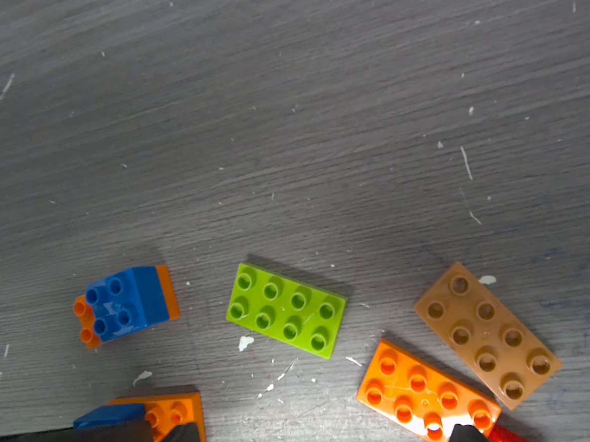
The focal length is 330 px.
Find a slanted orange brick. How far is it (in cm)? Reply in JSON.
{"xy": [405, 389], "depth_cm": 16.6}
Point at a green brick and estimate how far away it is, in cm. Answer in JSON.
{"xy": [280, 307], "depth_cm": 17.8}
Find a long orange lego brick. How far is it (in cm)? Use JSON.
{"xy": [487, 336], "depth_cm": 15.6}
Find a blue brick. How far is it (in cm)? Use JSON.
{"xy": [126, 301], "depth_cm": 17.9}
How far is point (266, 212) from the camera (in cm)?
19.1
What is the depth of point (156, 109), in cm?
20.6
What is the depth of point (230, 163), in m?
0.20
